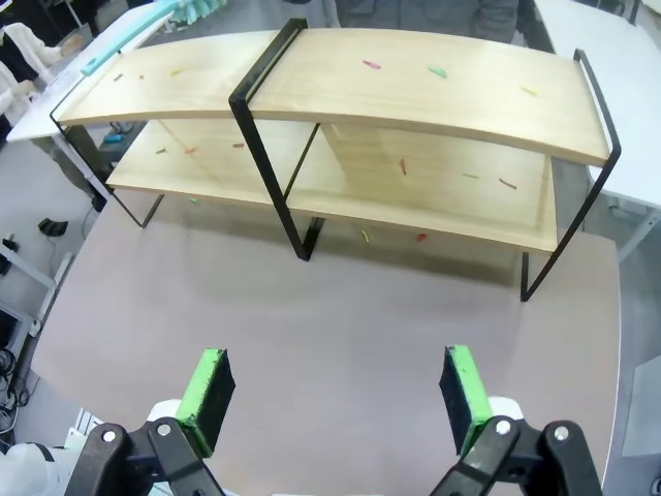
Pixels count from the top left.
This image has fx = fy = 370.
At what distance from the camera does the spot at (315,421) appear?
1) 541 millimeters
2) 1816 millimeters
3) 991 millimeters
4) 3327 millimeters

1

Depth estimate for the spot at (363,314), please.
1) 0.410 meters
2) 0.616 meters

2

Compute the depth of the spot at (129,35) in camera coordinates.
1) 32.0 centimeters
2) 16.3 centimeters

1

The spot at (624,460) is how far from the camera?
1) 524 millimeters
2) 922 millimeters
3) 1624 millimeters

2

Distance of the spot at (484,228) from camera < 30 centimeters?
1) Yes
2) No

2

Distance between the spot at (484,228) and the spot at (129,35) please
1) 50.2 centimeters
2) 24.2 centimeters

1

